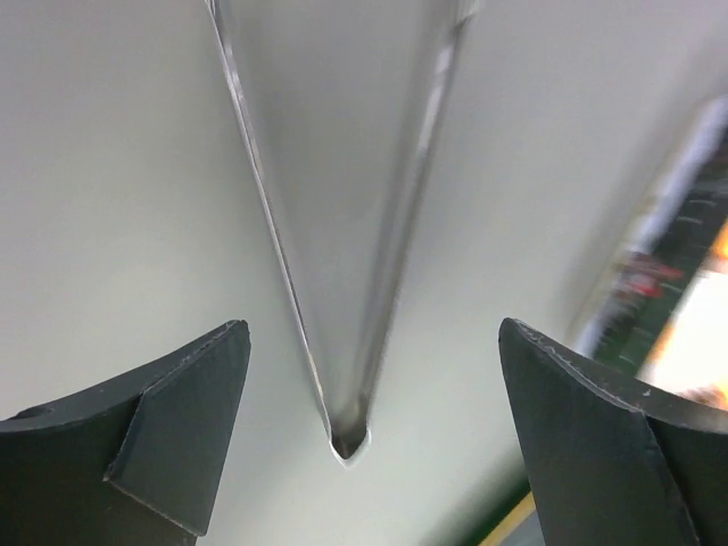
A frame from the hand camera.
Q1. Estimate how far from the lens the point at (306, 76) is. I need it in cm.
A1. Looks like 21.6 centimeters.

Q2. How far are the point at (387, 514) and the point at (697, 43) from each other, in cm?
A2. roughly 32.9 centimeters

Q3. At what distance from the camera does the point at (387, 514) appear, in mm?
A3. About 278 millimeters.

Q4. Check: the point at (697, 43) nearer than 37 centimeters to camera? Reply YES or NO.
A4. YES

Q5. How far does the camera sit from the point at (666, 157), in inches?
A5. About 10.1 inches from the camera.

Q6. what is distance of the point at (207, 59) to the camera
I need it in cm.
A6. The point at (207, 59) sits about 20.8 centimeters away.

